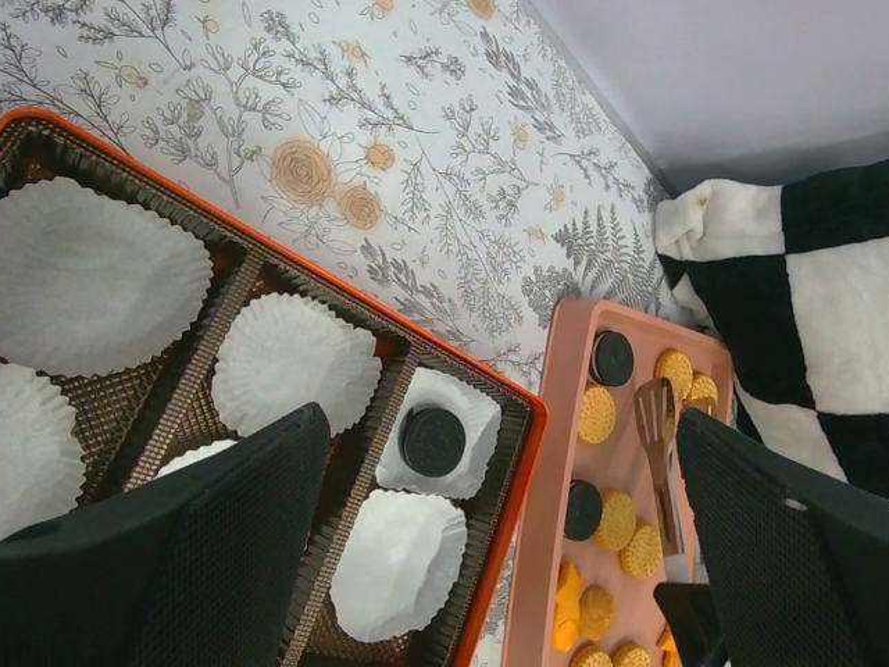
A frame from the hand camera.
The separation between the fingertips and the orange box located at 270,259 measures 0.203 meters.
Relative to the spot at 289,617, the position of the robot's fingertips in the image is higher.
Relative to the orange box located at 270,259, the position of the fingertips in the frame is lower.
